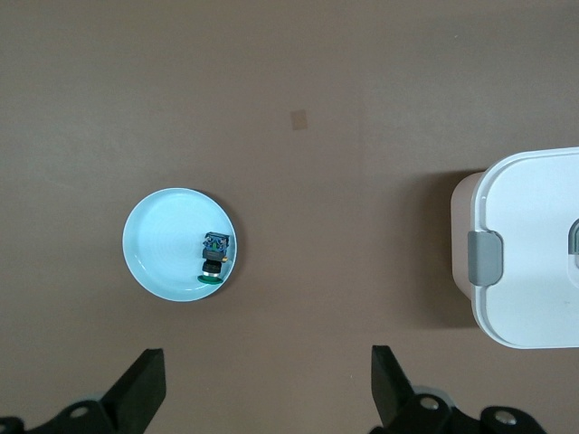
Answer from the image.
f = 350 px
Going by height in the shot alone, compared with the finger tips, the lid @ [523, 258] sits higher.
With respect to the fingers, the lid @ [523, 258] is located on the right.
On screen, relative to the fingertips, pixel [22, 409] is lower.
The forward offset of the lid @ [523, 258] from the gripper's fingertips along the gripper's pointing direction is 24 centimeters.
